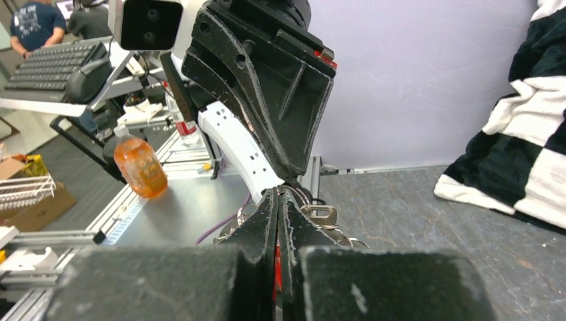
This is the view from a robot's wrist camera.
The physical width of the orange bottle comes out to 3.7 inches.
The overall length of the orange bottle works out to 8.2 inches.
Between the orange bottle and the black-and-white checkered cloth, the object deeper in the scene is the orange bottle.
